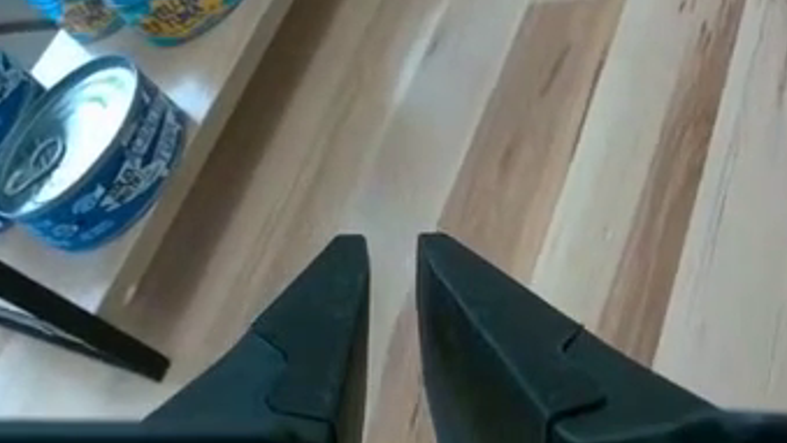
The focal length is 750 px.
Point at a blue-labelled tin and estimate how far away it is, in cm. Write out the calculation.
Pixel: (89, 154)
Endpoints: (35, 232), (149, 80)
Apparent size = sqrt((149 - 35)^2 + (232 - 80)^2) = 190 px
Real size: about 7.8 cm
Depth = focal length * real size / apparent size = 750 * 7.8 / 190 = 30.8 cm
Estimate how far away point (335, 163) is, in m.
0.337
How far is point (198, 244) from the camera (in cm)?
35.5
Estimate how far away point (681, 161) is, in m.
0.244
